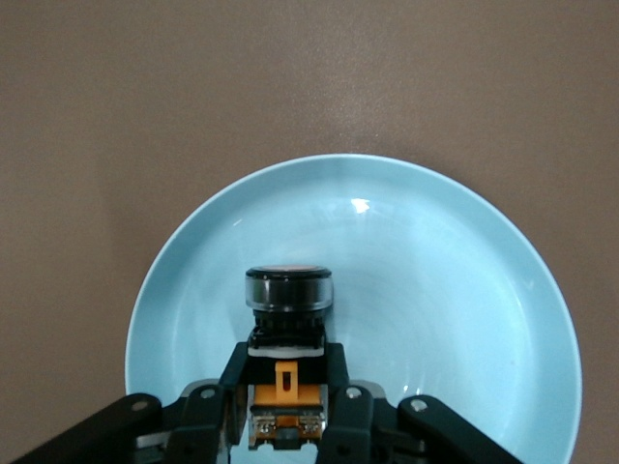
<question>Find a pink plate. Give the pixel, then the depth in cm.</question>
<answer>no pink plate visible</answer>
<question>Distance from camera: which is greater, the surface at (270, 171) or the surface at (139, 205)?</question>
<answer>the surface at (139, 205)</answer>
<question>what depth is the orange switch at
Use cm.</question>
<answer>roughly 14.1cm</answer>
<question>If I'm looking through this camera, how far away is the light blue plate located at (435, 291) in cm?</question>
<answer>roughly 16.2cm</answer>
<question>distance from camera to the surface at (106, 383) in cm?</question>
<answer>roughly 18.2cm</answer>
